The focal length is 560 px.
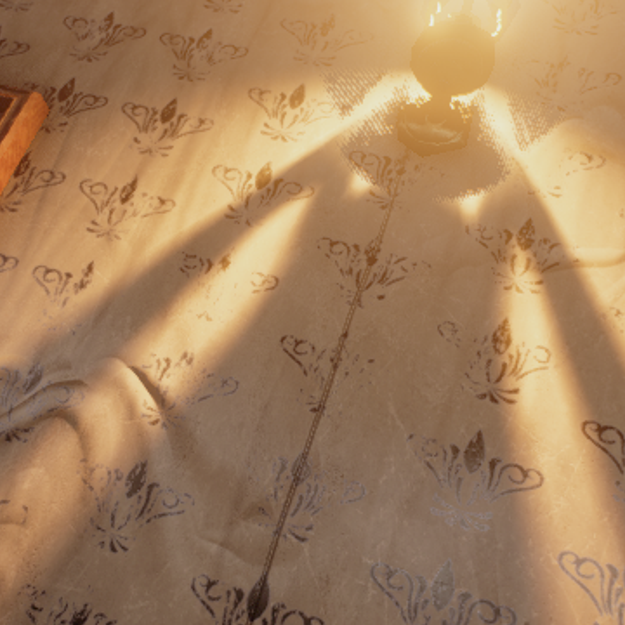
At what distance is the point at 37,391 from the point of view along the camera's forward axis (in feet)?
4.87

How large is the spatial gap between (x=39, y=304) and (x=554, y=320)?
1468mm

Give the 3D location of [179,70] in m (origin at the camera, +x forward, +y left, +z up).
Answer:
(2.03, 0.47, 0.83)

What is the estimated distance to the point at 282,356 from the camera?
1527 millimetres

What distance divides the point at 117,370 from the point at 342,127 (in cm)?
105

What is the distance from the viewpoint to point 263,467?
138 centimetres

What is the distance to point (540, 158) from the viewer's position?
182cm

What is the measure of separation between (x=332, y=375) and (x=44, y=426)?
0.80 metres

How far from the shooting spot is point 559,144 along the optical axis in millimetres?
1842

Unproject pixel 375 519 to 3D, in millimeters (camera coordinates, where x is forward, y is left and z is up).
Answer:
(1325, -153, -515)

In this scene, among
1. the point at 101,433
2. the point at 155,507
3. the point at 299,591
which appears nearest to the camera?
the point at 299,591

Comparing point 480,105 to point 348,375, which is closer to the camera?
point 348,375

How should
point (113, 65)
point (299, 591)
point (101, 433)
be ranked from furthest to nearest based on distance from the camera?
point (113, 65), point (101, 433), point (299, 591)

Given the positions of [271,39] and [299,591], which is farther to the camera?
[271,39]

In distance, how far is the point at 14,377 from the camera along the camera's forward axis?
59.3 inches

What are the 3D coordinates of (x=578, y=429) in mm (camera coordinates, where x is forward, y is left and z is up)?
(1430, -664, -305)

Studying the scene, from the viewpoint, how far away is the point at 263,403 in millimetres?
1466

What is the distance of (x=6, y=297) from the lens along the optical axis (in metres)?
1.62

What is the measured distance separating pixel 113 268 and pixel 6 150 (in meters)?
0.56

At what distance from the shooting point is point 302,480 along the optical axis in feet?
4.50

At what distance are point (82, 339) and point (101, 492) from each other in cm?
45

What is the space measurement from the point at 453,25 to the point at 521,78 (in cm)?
42

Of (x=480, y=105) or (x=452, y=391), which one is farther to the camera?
(x=480, y=105)
